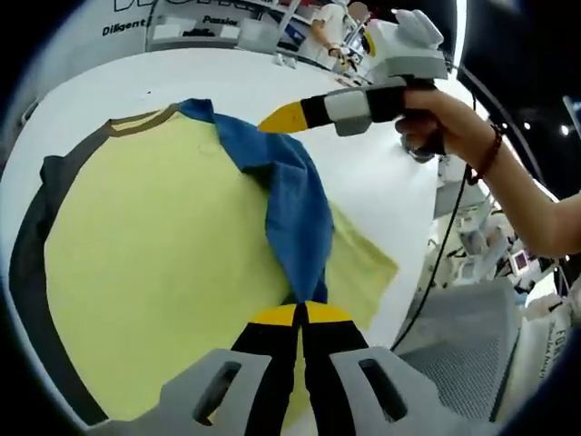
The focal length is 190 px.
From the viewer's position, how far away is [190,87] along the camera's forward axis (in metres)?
0.306

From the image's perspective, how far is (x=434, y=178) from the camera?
68.7 centimetres

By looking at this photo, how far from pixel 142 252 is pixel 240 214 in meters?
0.105

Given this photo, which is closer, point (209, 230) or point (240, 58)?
point (209, 230)

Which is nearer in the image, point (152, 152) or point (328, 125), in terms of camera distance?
point (152, 152)

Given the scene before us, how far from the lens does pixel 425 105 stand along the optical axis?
0.114m

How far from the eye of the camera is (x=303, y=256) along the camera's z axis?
0.180 m

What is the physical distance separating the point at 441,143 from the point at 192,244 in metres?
0.254

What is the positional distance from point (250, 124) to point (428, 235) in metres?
0.417

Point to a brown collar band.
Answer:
(141,120)

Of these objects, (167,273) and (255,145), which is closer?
(167,273)

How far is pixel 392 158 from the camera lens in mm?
514

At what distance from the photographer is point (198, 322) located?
0.119 meters

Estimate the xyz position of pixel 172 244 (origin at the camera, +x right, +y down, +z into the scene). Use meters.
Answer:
(-0.108, 0.024, 0.143)

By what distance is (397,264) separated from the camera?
0.782 feet

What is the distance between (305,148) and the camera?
1.048ft

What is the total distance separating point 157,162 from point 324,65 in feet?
5.233

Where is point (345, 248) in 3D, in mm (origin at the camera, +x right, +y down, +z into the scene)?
(60, 36, 221)

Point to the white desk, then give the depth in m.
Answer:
[363,173], 0.363 m
